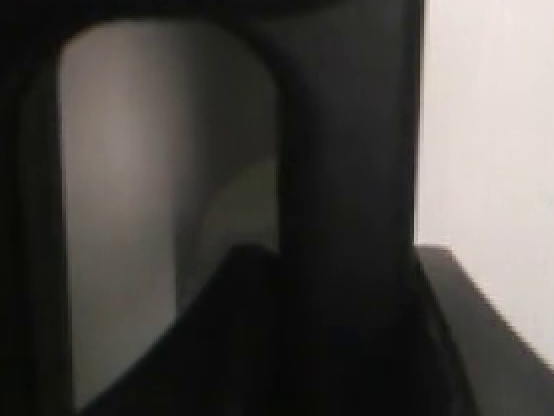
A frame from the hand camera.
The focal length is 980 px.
(1) Checking: how far is pixel <451, 197> from my camera right now in mm? Reply in plain English.
Solution: It's 147 mm away.
(2) Based on this photo, what's the distance between pixel <451, 197> and pixel <433, 367> in mm? Reply in plain English.
Solution: Somewhere around 62 mm.
(3) I'd like to know the distance between pixel <461, 397> and pixel <391, 181>. Answer in mm. Reply in plain English.
Solution: Best guess: 21 mm.
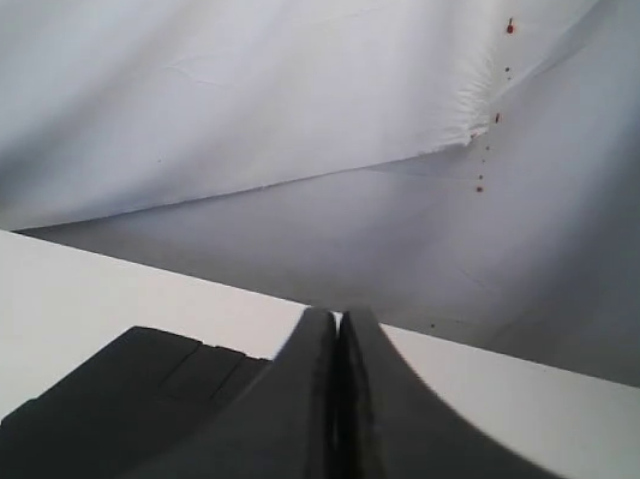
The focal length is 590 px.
(4) Checking: how far is pixel <329, 185> from my camera right now in mm? Reply in plain English.
Solution: It's 971 mm away.
(5) Based on this photo, what's the distance between pixel <406, 379> and pixel <609, 209> in mm? Reply in plain English.
Solution: Somewhere around 940 mm.
(6) I'd like to know the distance between pixel <243, 161> and pixel <183, 201>. Answer in mm. Reply in plain English.
Solution: Best guess: 129 mm.
